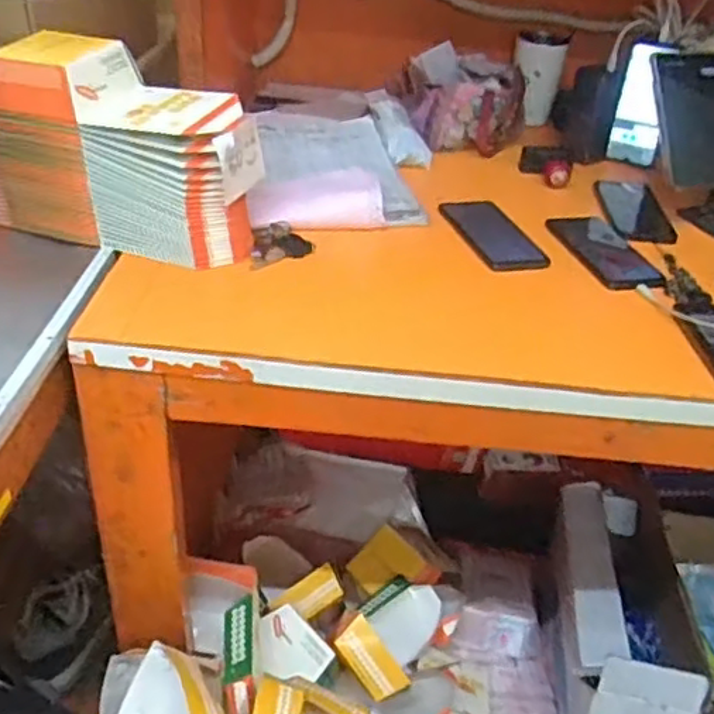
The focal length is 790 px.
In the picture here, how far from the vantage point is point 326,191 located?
93.0 centimetres

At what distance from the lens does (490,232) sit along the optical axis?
3.086 feet

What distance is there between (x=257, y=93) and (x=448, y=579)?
80.6 cm

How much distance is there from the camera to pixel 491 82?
1.099 m

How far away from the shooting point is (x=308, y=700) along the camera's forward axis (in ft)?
2.663

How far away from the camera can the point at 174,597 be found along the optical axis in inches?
33.00

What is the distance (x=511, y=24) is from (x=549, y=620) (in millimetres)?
929

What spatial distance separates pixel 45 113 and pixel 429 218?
0.424 metres

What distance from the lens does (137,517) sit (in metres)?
0.785

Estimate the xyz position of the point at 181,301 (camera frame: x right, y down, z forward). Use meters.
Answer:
(-0.169, -0.054, 0.771)

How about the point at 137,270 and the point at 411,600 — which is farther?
the point at 411,600

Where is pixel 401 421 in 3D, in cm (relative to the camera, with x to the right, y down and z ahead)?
(4.3, 6.1, 74.9)

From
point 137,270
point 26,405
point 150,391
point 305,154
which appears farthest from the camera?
point 305,154

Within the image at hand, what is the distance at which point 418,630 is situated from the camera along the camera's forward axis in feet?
3.716

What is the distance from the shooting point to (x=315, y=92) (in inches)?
47.11

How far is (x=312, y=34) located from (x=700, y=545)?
41.76 inches

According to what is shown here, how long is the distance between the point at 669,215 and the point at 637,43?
287 millimetres

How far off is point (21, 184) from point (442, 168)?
0.547m

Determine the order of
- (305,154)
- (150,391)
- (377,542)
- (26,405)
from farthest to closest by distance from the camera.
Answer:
(377,542) → (305,154) → (150,391) → (26,405)

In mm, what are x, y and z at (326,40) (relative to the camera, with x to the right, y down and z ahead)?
(-47, -499, 1256)

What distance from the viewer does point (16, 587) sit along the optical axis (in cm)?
119.1

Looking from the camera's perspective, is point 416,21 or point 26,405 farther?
point 416,21

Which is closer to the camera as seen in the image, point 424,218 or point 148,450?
point 148,450
